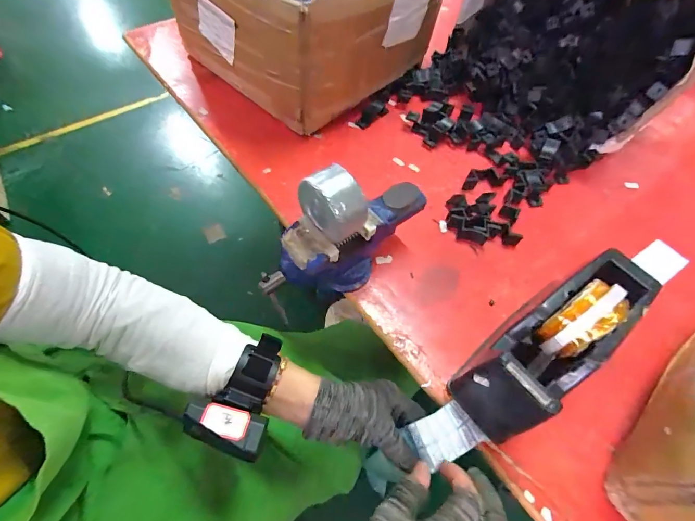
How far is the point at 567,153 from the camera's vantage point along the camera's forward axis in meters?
0.55

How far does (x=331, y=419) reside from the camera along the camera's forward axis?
0.32m

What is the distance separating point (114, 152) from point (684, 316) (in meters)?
1.86

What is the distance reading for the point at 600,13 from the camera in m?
0.57

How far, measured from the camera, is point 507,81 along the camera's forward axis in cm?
59.2

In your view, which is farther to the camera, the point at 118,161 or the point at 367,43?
the point at 118,161

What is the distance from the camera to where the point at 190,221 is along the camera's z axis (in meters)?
1.46

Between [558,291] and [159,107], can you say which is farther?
[159,107]

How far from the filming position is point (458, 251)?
46.9cm

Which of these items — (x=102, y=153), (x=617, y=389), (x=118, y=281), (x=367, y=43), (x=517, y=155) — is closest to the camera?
(x=118, y=281)

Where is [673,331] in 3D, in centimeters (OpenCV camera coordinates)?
(40.4, 8.8, 45.2)

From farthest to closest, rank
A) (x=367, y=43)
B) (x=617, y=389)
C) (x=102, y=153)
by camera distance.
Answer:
(x=102, y=153) > (x=367, y=43) > (x=617, y=389)

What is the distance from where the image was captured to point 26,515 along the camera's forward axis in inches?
7.71

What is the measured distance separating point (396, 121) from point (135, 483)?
1.910 feet

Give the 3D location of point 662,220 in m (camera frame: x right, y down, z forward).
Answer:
(0.503, -0.063, 0.582)

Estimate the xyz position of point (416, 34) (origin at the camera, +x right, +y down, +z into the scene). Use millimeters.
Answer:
(109, -356, 570)

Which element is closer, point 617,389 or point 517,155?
point 617,389

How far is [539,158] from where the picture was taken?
537 mm

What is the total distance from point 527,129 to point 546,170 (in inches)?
3.50

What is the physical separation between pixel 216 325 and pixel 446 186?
1.195ft

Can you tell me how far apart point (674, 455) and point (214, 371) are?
14.67 inches

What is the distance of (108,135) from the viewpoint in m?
1.55

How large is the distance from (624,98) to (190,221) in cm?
139.7
